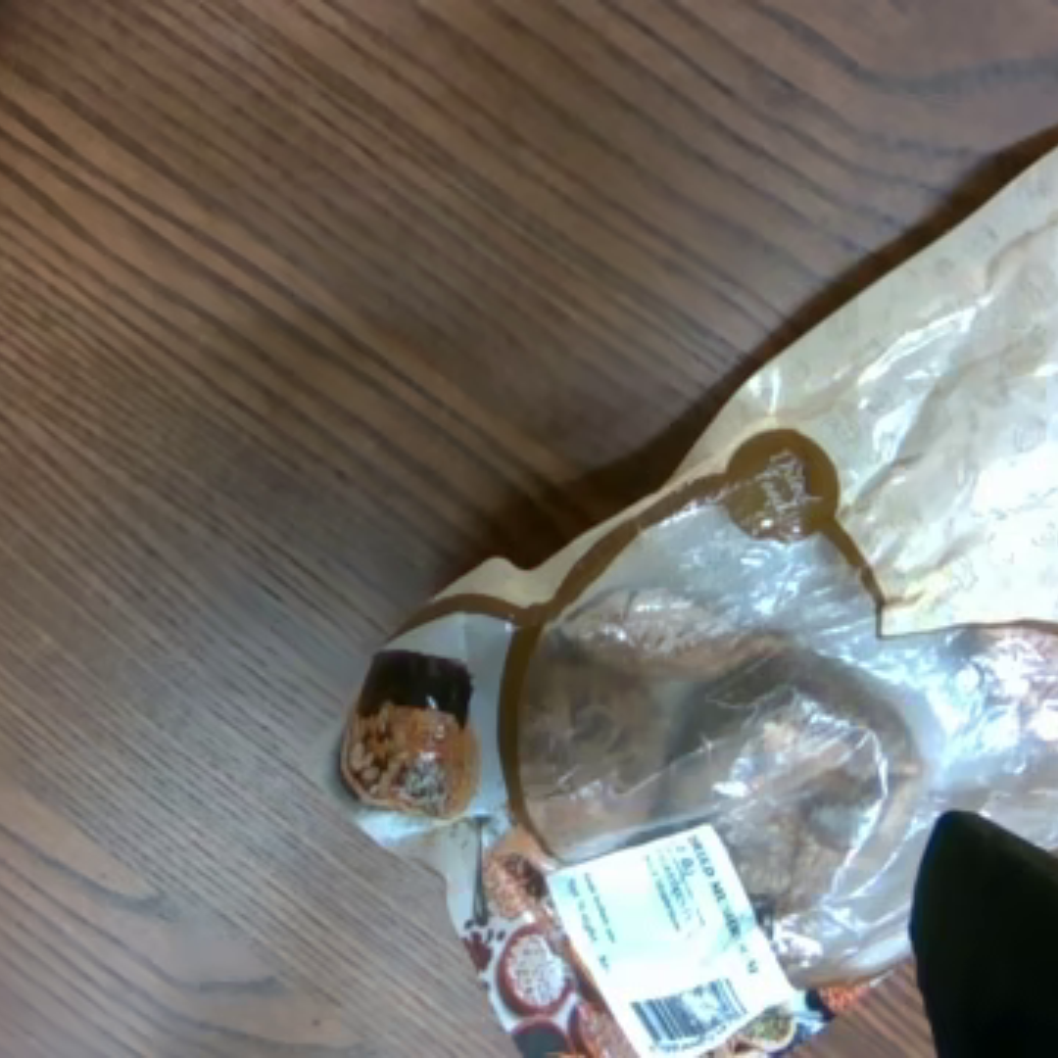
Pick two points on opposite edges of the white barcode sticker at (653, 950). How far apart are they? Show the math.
Real span: about 3.9 cm
Edges: (594, 980), (749, 903)
Span in the image = sqrt((749 - 594)^2 + (980 - 903)^2) = 173 px
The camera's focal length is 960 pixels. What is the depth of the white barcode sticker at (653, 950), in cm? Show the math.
Distance = focal length * real span / span in the image = 960 * 3.9 / 173 = 21.6 cm
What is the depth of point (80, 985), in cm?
28.0
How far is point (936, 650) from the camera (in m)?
0.189
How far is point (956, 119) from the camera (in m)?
0.190
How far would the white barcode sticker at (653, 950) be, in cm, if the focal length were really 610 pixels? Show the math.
Distance = focal length * real span / span in the image = 610 * 3.9 / 173 = 13.8 cm
